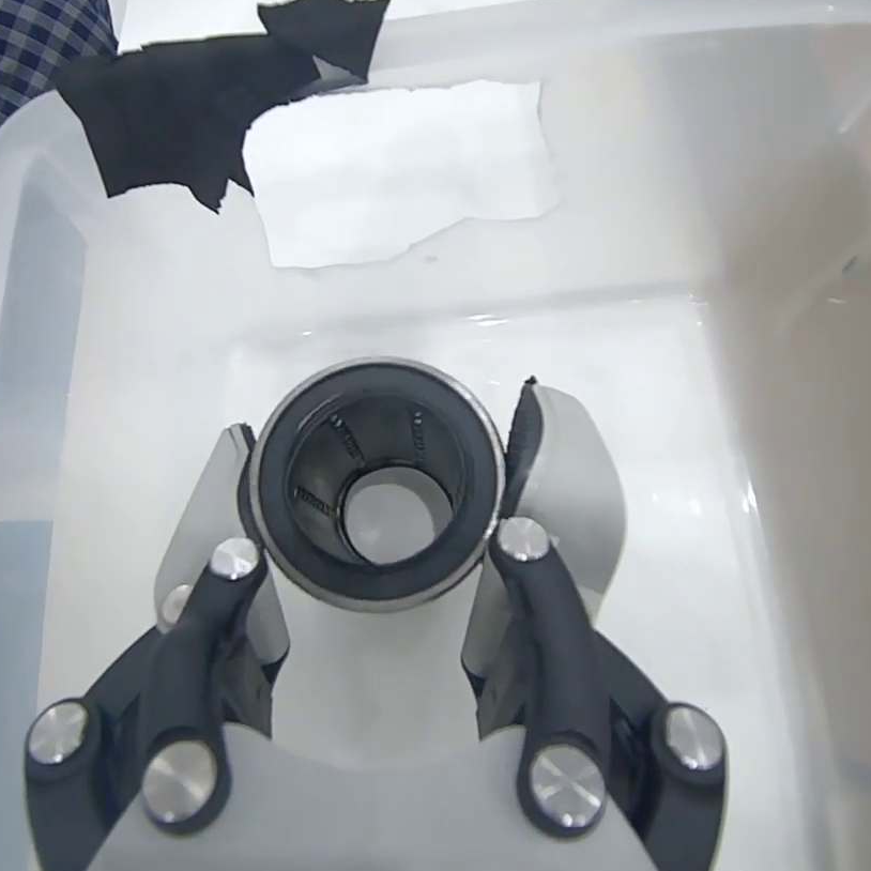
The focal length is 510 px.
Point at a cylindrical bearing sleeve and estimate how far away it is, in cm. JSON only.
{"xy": [371, 577], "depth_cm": 9.9}
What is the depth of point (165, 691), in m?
0.07
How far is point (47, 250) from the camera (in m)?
0.11
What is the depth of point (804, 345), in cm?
13.3
